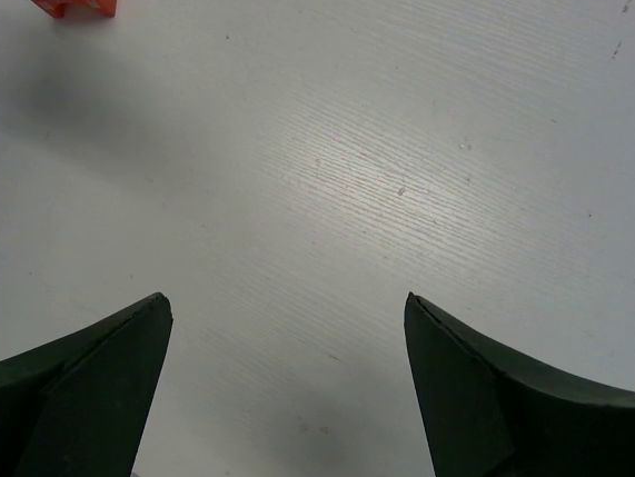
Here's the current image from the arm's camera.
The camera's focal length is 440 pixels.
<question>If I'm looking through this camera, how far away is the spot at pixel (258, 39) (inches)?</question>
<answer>Its depth is about 13.5 inches.</answer>
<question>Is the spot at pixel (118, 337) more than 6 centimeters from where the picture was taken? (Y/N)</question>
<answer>Y</answer>
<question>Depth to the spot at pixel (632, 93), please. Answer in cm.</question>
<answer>Close to 29.9 centimeters.</answer>
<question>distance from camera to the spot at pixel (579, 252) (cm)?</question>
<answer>Roughly 29.4 centimeters.</answer>
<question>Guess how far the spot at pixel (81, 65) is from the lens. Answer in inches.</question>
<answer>It's about 14.4 inches away.</answer>
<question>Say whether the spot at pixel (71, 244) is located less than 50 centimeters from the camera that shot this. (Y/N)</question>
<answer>Y</answer>
